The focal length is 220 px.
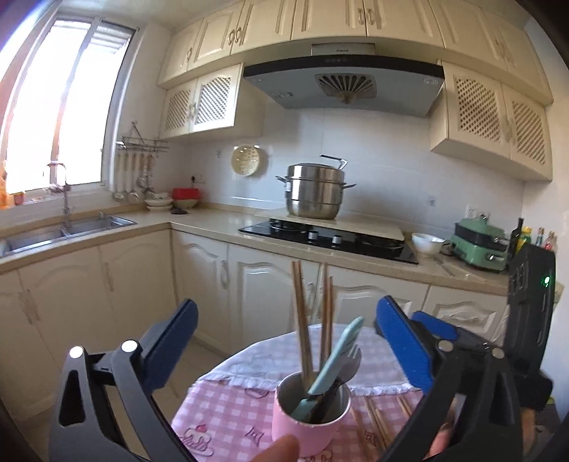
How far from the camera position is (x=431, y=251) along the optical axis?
0.750 metres

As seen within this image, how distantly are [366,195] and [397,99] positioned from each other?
1.910 feet

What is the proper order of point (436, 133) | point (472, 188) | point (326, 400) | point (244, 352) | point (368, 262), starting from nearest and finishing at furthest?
point (326, 400) < point (244, 352) < point (368, 262) < point (436, 133) < point (472, 188)

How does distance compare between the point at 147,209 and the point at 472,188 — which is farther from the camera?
the point at 147,209

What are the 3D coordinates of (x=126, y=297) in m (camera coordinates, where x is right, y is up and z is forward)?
(-0.780, -0.291, 0.828)

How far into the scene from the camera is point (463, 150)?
75.6 centimetres

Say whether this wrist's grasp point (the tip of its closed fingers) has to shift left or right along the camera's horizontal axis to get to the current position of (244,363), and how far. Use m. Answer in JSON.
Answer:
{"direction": "left", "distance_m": 0.076}

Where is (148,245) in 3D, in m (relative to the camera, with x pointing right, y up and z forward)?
(-0.687, -0.035, 0.935)

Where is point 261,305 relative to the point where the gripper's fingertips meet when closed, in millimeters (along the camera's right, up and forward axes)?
(-112, -261, 788)

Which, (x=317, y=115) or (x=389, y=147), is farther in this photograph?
(x=317, y=115)

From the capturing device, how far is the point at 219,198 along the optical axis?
5.276ft

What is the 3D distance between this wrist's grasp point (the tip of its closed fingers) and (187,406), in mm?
274

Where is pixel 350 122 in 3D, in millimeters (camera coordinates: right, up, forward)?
(378, 683, 1132)

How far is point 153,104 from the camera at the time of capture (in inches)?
47.53

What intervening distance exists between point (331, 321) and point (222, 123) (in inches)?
49.31

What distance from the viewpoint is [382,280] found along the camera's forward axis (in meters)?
0.690

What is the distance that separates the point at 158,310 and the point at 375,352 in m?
1.133

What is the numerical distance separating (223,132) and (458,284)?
1.464 meters

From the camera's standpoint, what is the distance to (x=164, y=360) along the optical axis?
68mm

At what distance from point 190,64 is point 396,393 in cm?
179.2

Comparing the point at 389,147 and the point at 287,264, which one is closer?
the point at 287,264

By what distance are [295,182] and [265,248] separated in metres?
0.337

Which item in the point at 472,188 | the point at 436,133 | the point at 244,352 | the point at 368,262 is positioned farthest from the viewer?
the point at 472,188

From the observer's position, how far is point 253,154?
1395 millimetres

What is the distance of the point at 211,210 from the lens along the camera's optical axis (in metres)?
1.559

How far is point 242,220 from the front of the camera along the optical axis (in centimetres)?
124.4

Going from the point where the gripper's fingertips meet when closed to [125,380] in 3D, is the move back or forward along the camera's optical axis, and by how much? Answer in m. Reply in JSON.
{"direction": "back", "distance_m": 0.086}
